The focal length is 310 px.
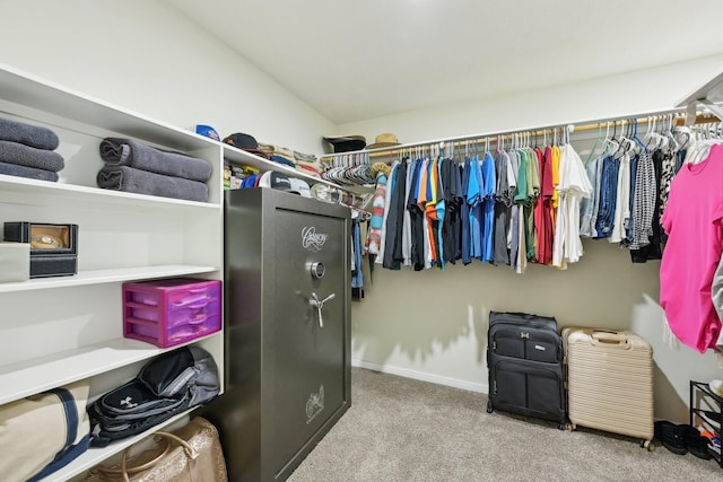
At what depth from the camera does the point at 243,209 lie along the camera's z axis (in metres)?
1.47

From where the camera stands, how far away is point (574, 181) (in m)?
1.84

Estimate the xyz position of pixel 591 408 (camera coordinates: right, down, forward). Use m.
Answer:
(1.45, 1.05, 1.92)

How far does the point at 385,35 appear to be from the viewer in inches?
72.2

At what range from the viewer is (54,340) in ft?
3.94

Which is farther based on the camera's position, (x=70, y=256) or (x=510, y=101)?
(x=510, y=101)

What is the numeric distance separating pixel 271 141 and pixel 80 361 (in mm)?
1772

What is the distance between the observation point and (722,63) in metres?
1.95

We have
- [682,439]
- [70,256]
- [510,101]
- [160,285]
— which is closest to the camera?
[70,256]

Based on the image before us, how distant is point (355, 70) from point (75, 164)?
1747 millimetres

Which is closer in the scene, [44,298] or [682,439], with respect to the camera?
[44,298]

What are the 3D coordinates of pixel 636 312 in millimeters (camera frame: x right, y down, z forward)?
(1905, 493, 2113)

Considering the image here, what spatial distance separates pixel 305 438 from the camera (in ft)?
5.73

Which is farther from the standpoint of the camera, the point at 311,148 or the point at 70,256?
the point at 311,148

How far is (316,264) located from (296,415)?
0.83 m

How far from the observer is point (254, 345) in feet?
4.71

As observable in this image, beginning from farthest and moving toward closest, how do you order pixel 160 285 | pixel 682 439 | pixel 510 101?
pixel 510 101 → pixel 682 439 → pixel 160 285

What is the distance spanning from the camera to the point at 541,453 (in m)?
1.77

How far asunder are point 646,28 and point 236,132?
2.52 meters

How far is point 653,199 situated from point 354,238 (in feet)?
6.28

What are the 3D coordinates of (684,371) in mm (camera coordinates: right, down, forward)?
(2133, 866, 2018)

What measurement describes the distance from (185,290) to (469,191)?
5.86 ft

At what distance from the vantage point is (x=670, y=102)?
2066 mm
